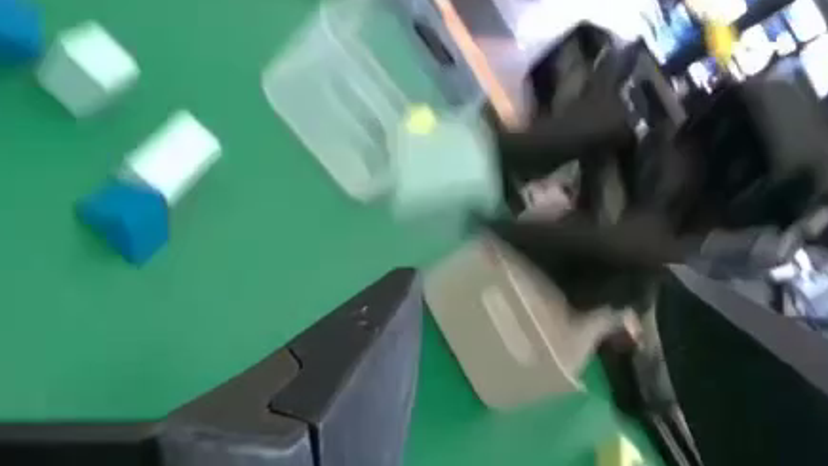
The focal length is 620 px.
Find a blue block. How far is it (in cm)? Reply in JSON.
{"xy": [122, 212], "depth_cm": 31.2}
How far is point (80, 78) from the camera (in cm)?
32.0
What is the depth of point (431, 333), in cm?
47.8
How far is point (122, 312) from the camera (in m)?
0.30
